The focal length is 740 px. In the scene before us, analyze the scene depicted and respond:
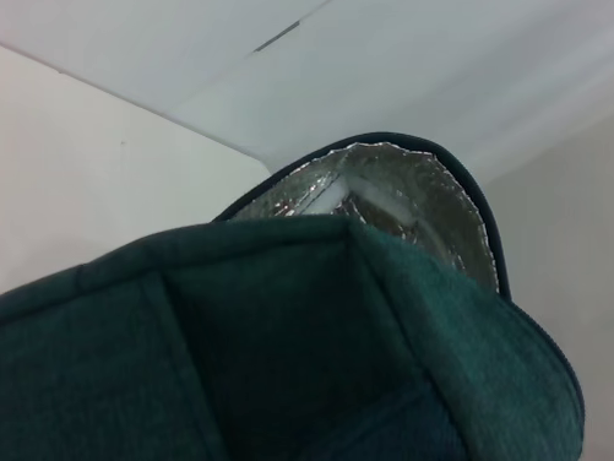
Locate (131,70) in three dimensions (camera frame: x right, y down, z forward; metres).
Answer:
(-0.132, -0.121, 0.561)

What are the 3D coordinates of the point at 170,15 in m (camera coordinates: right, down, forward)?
(-0.095, -0.150, 0.518)

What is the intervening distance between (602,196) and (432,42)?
101.5 cm

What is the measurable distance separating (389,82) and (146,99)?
30.6 centimetres

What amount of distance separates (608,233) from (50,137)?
1421 millimetres

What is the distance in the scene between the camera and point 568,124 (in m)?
1.453

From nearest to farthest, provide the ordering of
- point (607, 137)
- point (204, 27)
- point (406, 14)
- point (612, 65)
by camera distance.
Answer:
point (204, 27)
point (406, 14)
point (612, 65)
point (607, 137)

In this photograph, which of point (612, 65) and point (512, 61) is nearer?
point (512, 61)

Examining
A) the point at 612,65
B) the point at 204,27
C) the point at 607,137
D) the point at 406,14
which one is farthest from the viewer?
the point at 607,137

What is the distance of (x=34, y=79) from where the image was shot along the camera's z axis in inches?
19.27

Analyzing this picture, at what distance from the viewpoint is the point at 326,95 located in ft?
2.525

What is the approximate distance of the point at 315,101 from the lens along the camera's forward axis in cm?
77.0

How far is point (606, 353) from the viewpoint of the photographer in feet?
5.381

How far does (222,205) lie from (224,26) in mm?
178

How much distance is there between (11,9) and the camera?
1.456 ft

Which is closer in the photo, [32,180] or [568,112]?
[32,180]

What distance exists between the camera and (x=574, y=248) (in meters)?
1.650

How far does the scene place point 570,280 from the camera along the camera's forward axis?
165.3cm

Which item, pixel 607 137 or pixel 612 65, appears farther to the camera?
pixel 607 137

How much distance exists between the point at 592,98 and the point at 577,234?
0.399 metres

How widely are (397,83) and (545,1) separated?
180 millimetres

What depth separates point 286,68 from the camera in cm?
67.1

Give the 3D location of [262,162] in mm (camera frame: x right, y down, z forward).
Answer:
(-51, -79, 865)
